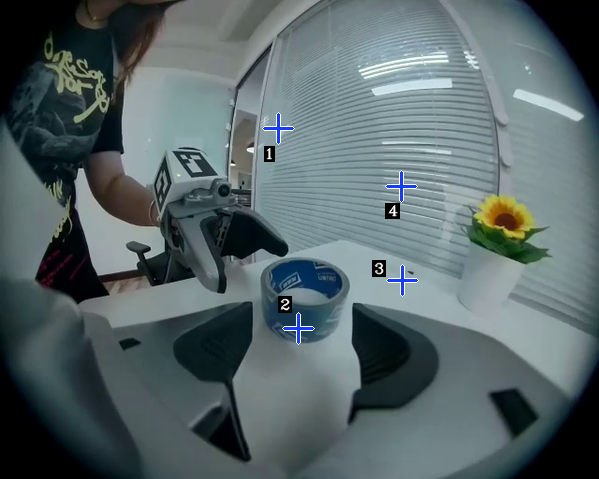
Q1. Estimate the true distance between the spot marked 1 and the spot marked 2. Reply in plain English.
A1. ~86.6 cm

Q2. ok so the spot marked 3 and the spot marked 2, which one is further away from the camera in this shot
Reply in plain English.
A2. It would be the spot marked 3.

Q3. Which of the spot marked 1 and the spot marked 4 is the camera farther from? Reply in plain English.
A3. The spot marked 1 is further.

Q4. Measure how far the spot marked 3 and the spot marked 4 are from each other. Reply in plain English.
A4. About 24.8 cm apart.

